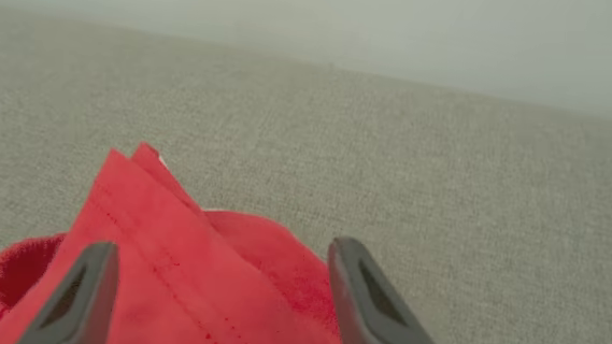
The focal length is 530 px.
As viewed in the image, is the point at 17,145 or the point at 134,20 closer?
the point at 17,145

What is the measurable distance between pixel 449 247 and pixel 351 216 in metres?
0.043

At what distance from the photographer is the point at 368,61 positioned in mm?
485

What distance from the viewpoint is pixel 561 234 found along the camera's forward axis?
0.789ft

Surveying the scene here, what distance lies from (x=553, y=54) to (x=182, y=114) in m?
0.299

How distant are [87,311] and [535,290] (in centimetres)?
18.3

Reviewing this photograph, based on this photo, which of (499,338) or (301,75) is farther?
(301,75)

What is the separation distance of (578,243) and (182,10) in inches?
15.62

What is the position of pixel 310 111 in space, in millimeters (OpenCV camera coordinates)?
(2, -34, 307)

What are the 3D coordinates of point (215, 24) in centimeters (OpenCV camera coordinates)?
(-8.5, -13.7, 50.3)

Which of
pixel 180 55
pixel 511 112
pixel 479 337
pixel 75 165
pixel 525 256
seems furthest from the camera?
pixel 180 55

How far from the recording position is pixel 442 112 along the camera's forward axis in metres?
0.315

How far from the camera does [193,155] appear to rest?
268 millimetres

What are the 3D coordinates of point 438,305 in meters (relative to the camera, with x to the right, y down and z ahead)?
(0.051, 0.052, 0.205)

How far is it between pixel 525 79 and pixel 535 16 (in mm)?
51

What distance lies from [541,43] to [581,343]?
299mm

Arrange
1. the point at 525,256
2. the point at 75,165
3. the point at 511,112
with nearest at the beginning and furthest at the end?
1. the point at 525,256
2. the point at 75,165
3. the point at 511,112

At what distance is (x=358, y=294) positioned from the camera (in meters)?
0.094

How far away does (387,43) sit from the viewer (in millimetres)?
470

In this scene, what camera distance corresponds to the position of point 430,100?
1.066ft

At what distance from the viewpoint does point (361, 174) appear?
0.264 metres

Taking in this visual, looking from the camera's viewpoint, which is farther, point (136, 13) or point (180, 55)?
point (136, 13)

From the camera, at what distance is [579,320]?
20.5 cm
